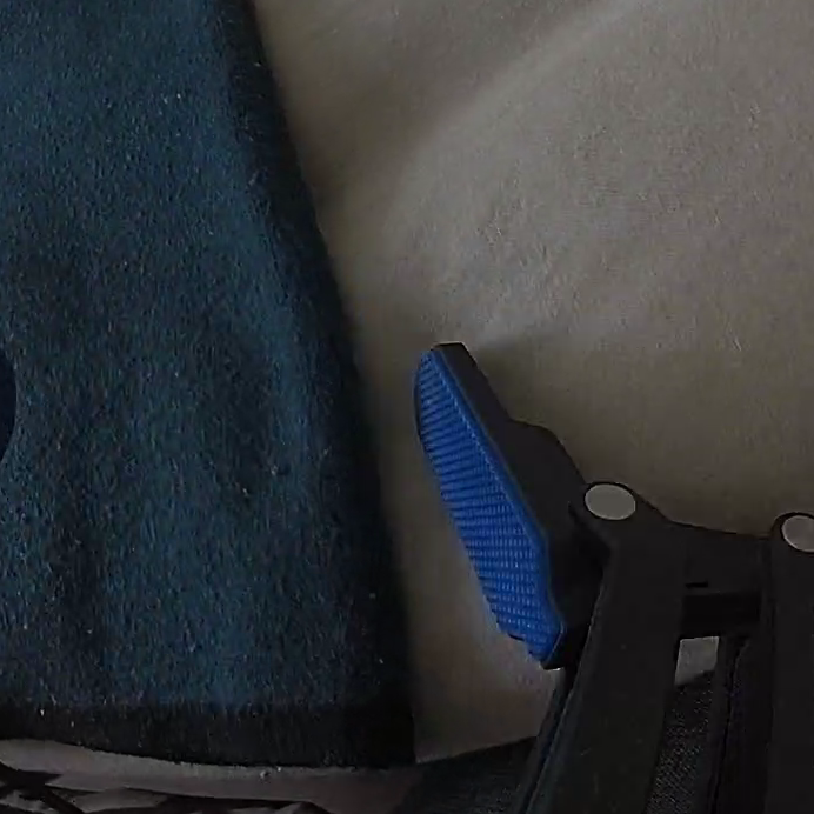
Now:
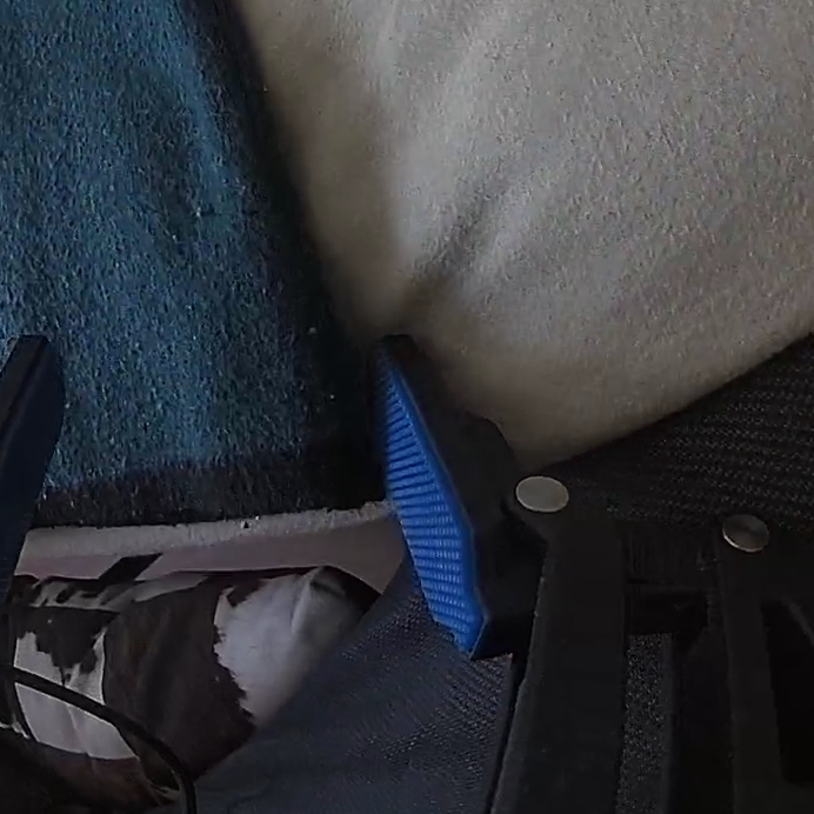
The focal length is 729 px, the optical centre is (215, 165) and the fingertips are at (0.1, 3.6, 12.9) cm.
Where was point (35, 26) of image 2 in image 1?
[101, 248]
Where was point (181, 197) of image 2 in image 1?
[257, 452]
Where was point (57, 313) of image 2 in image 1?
[93, 540]
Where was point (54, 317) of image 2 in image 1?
[90, 544]
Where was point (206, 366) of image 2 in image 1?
[255, 617]
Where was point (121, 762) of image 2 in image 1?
out of view
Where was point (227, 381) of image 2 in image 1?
[275, 634]
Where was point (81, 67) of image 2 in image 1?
[152, 302]
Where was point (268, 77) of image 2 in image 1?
[363, 351]
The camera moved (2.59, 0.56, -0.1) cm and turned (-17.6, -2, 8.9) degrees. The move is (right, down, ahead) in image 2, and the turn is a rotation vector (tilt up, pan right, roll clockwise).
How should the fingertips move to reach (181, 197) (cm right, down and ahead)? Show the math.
Match in image 1: (257, 452)
Lens distortion: large, but it mostly cancels out here
With the camera's turn undone = (257, 452) rotated by (17.6, 2, -8.9) degrees = (304, 205)
Parallax in x = 304 − 181 = 123 px
Pixels from centre = 304 − 215 = 89 px
Depth = (focal length × move right − pixels from centre × move ahead) ÷ parallax = (729 × 2.59 − 89 × (-0.1)) ÷ 123 = (1888.11 − (-8.9)) ÷ 123 = 1897.01 ÷ 123 = 15.4 cm
Right of the camera = (x − centre x) × depth ÷ focal length = (181 − 215) × 15.4 ÷ 729 = -0.7 cm
Down from the camera = (y − centre y) × depth ÷ focal length = (197 − 165) × 15.4 ÷ 729 = 0.7 cm
Offset = (right, down, depth) − fingertips = (-0.7, 0.7, 15.4) − (0.1, 3.6, 12.9) = (-0.8, -2.9, 2.5) cm
Between the fingers? no
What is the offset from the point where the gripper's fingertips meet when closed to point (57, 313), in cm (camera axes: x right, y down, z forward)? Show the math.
Match in image 1: (93, 540)
Lens distortion: large, but it mostly cancels out here
With the camera's turn undone = (93, 540) rotated by (17.6, 2, -8.9) degrees = (167, 299)
Parallax in x = 167 − 57 = 110 px
Pixels from centre = 167 − 215 = -48 px
Depth = (focal length × move right − pixels from centre × move ahead) ÷ parallax = (729 × 2.59 − (-48) × (-0.1)) ÷ 110 = (1888.11 − 4.8) ÷ 110 = 1883.31 ÷ 110 = 17.1 cm
Right of the camera ≈ -3.9 cm
Down from the camera ≈ 3.6 cm
Offset = (right, down, depth) − fingertips = (-3.9, 3.6, 17.1) − (0.1, 3.6, 12.9) = (-4.0, 0.0, 4.2) cm
Between the fingers? no
